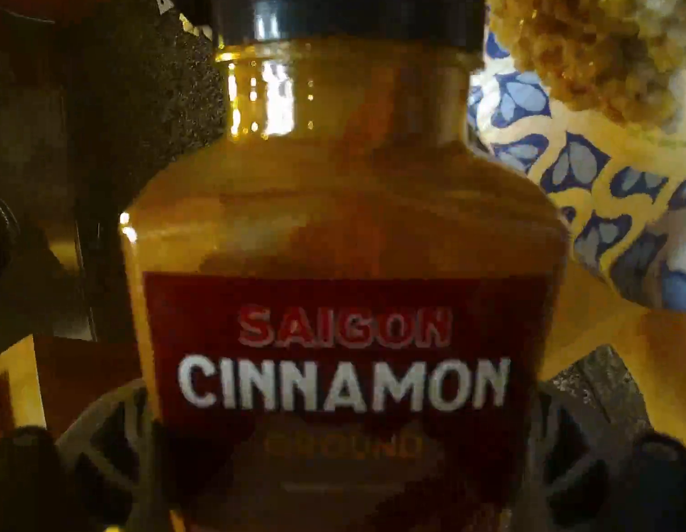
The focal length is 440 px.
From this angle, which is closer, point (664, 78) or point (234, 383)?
point (234, 383)

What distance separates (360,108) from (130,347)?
20.93 inches

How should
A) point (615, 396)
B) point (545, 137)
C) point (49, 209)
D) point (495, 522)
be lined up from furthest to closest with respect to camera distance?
point (49, 209), point (615, 396), point (545, 137), point (495, 522)

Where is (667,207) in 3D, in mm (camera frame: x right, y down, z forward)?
(87, -15, 109)

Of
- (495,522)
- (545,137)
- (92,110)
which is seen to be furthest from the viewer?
(92,110)

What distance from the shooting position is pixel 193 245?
0.07 metres

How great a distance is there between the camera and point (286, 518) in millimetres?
84

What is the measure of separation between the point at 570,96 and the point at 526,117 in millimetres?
30

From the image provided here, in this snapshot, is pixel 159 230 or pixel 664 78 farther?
pixel 664 78

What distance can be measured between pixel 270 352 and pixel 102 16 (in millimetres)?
1216

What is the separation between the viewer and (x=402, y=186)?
0.220 feet

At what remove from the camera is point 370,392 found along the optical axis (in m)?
0.07

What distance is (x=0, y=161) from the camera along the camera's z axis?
0.69 m

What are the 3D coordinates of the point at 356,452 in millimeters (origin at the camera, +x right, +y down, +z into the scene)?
(3, 34, 78)

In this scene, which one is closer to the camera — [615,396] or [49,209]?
[615,396]

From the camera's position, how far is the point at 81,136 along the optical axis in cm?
86.0

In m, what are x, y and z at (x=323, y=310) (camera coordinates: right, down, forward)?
(-0.003, 0.007, 0.069)

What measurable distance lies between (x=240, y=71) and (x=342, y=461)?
0.07 metres

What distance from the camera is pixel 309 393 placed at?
0.244 ft

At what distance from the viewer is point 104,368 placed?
46.5cm

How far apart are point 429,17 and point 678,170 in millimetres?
93

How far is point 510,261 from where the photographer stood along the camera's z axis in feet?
0.23
